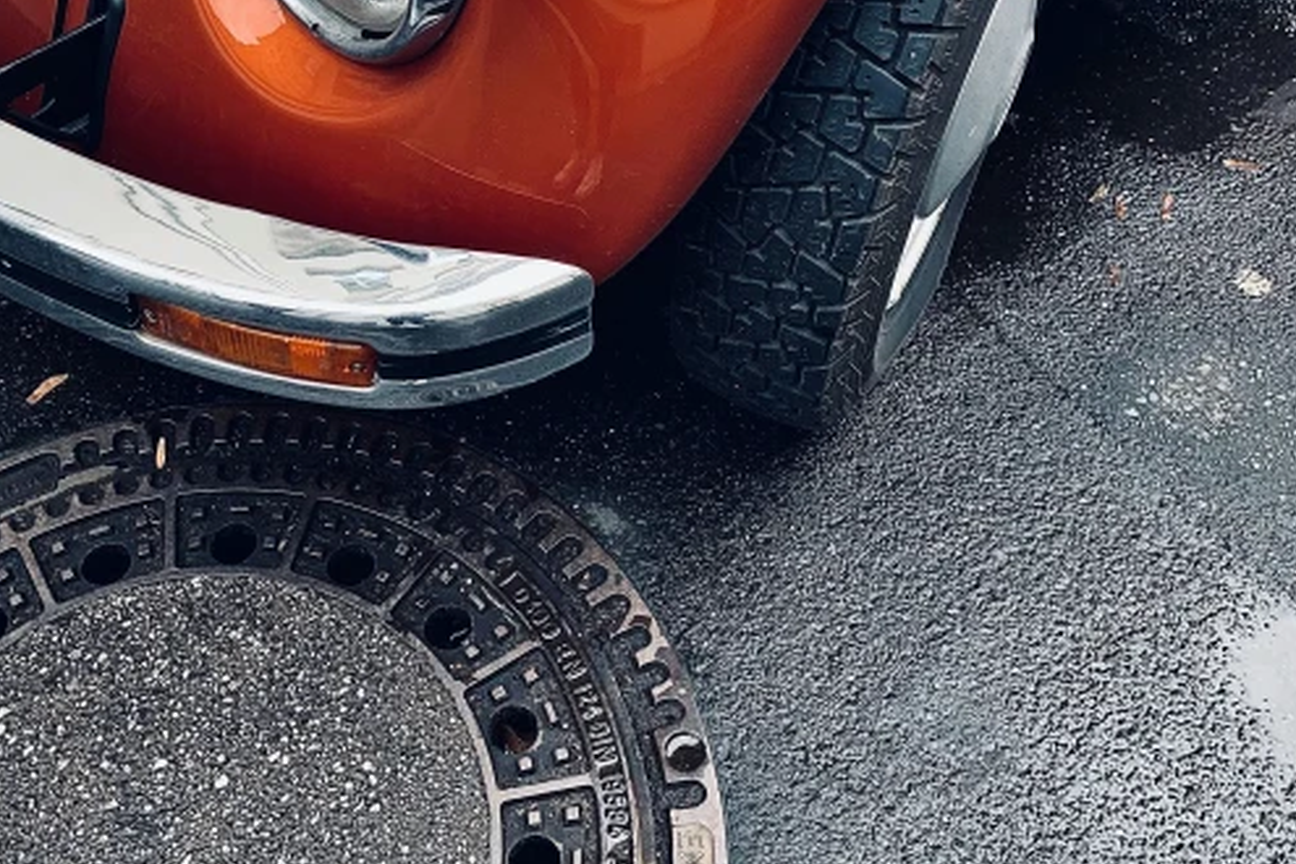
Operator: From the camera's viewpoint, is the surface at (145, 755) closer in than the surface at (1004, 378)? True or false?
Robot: True
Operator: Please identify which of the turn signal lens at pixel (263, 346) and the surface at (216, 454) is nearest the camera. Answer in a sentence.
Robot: For the turn signal lens at pixel (263, 346) versus the surface at (216, 454), closer to the camera is the turn signal lens at pixel (263, 346).
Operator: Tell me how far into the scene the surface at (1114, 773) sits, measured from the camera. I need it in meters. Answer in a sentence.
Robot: The camera sees the surface at (1114, 773) at a depth of 1.27 m.
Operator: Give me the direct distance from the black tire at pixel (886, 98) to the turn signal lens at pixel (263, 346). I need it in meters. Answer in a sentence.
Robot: The black tire at pixel (886, 98) and the turn signal lens at pixel (263, 346) are 0.37 m apart.
